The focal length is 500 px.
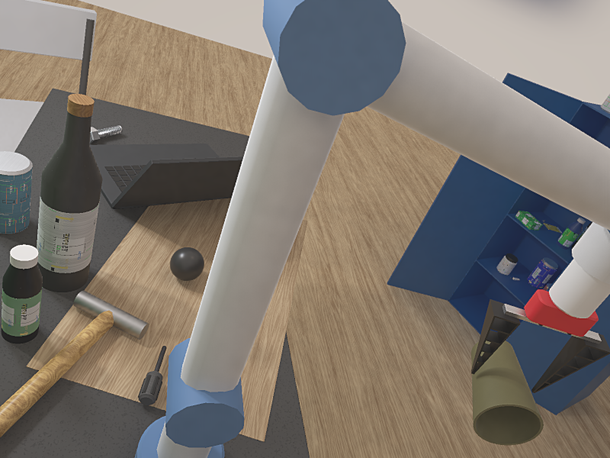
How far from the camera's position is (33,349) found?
2.194 feet

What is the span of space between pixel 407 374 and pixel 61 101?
5.447 feet

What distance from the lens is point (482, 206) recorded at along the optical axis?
7.745ft

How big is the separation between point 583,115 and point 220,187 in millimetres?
1814

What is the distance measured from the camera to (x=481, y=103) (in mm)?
348

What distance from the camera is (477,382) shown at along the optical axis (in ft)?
2.02

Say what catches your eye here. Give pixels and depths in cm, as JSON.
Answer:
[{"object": "bolt", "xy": [104, 133], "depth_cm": 113.8}, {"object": "cup", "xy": [503, 390], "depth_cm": 58.3}, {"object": "screwdriver", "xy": [152, 383], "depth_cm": 66.2}, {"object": "bottle", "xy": [69, 203], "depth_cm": 67.3}]

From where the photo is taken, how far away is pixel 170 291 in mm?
840

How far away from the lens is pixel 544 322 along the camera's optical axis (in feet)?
1.79

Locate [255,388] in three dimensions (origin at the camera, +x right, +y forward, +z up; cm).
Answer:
(-7.3, 74.0, -23.6)

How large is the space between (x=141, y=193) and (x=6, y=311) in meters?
0.34

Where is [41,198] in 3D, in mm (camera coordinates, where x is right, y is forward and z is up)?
(-360, 685, 41)

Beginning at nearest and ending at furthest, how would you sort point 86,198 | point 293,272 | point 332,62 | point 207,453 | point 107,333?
point 332,62, point 207,453, point 86,198, point 107,333, point 293,272

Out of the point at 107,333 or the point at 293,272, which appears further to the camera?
the point at 293,272

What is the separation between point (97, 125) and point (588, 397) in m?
2.49

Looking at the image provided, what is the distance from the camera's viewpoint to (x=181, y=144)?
1.24 metres

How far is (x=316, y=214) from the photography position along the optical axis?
296.1 centimetres

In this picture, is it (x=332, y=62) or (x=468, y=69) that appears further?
(x=468, y=69)
